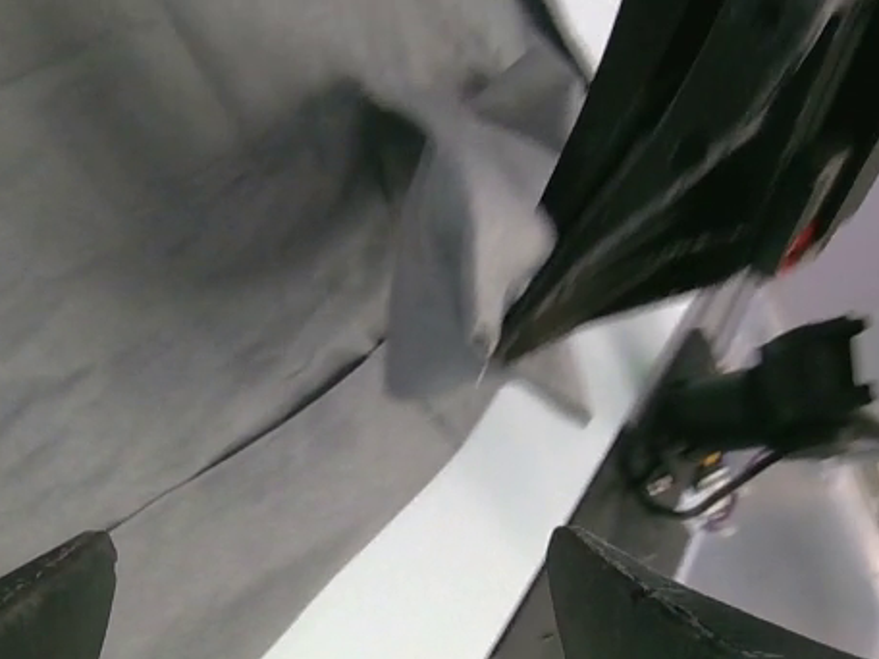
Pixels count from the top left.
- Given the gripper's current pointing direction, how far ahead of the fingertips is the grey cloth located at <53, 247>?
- Approximately 16.2 cm.
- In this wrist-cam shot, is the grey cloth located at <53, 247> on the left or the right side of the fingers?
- Looks like left.
